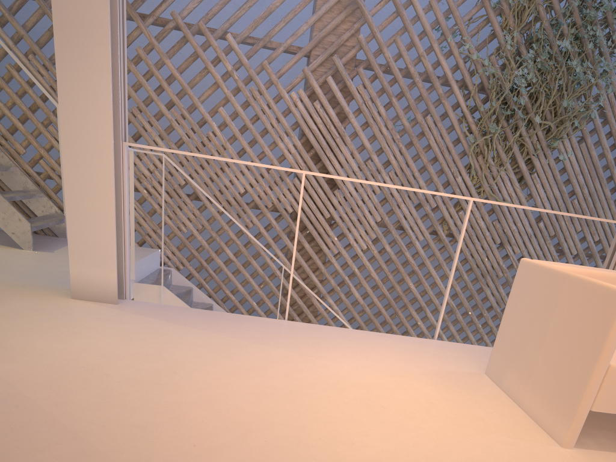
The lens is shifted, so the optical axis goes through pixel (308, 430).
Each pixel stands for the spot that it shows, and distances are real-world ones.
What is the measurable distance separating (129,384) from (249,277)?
2.10 meters

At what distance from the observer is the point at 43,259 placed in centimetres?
215

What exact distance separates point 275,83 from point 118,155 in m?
1.49

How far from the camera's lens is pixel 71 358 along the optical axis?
1178 mm

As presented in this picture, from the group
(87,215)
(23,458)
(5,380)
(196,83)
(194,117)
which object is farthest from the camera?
(194,117)

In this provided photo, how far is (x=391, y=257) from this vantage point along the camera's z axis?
3091 millimetres

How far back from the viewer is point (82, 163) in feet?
4.84

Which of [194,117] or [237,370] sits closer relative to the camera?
[237,370]

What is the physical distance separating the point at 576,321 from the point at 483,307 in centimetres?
236

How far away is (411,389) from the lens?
132 cm

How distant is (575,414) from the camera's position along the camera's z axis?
1.08 metres

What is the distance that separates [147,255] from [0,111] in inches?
39.9

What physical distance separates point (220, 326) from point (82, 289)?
48cm

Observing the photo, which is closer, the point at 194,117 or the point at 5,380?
the point at 5,380

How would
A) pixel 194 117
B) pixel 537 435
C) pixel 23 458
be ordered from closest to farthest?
pixel 23 458
pixel 537 435
pixel 194 117

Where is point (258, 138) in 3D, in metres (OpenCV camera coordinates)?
(-0.27, -1.58, 2.69)

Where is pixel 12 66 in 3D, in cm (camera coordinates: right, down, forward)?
(-144, -178, 242)

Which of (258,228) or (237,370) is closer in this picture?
(237,370)

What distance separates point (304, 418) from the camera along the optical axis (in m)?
1.06

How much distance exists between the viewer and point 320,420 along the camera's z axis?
1.06 metres

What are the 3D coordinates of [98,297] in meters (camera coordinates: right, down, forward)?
(-0.70, -0.44, 1.65)

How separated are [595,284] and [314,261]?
7.16ft

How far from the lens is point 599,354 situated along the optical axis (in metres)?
1.02
